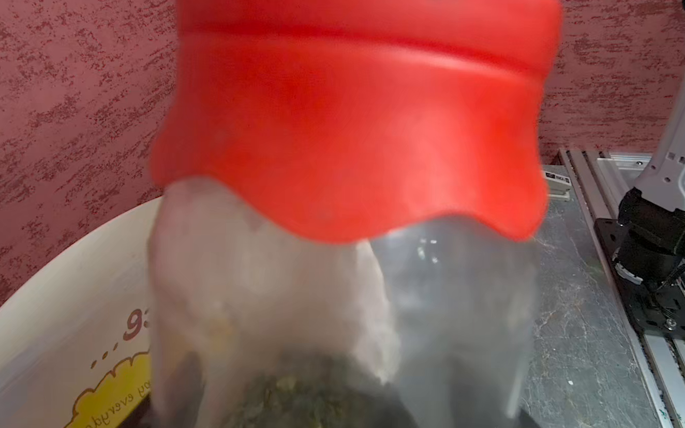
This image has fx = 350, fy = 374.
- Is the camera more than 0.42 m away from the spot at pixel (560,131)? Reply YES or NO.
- YES.
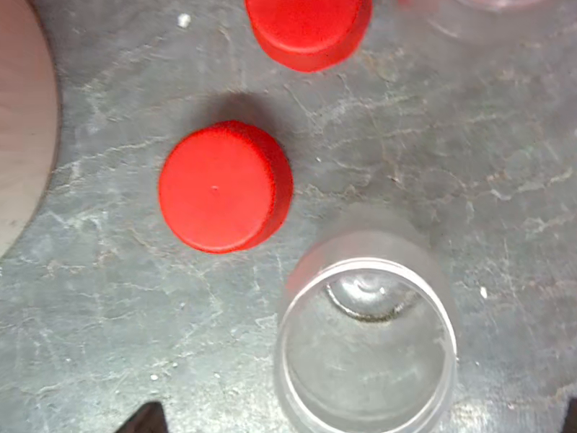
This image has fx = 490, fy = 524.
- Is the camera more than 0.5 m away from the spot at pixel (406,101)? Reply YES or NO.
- NO.
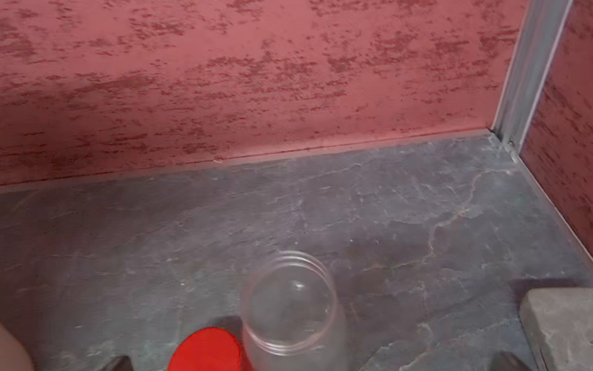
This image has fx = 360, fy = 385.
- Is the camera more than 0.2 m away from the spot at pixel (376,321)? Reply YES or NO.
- YES.
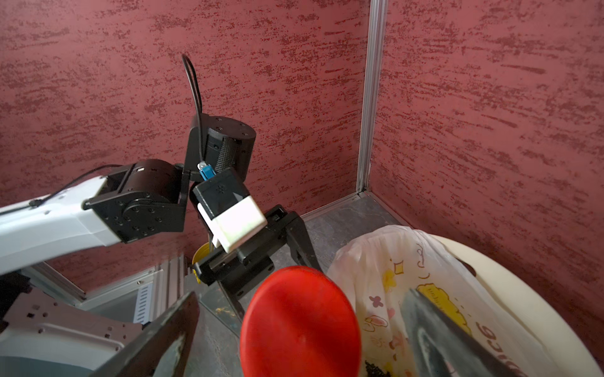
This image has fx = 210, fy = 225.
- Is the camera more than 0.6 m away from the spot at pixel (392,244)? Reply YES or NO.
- NO.
